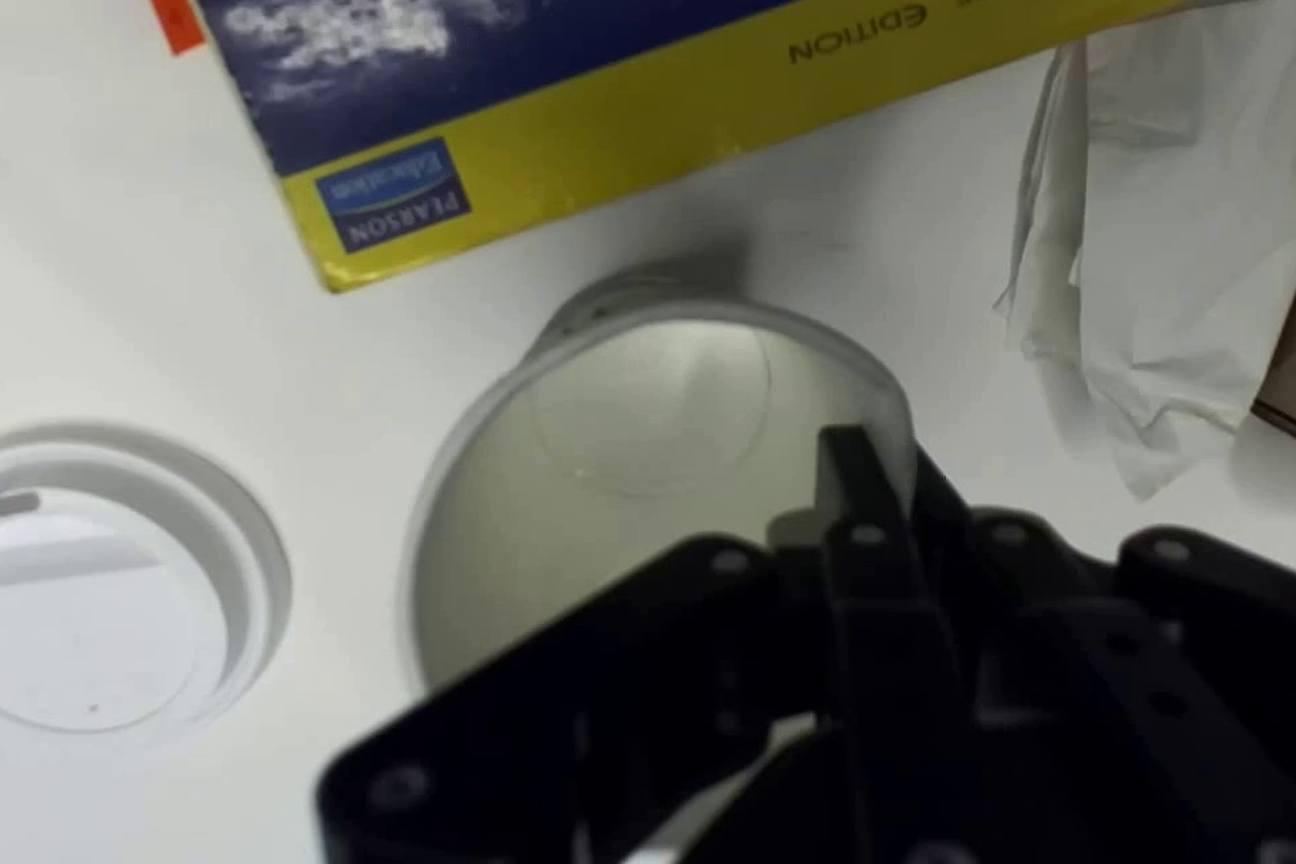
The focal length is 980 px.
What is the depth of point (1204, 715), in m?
0.087
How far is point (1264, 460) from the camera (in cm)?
28.4
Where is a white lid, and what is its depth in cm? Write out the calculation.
Position in the image: (94, 566)
Edges: (83, 735), (107, 429)
Size in the image = √((107 − 83)² + (735 − 429)²) = 307 px
True size ≈ 8.1 cm
Distance from the camera = focal length × true size / size in the image = 980 × 8.1 / 307 = 25.9 cm
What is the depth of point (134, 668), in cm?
25.0
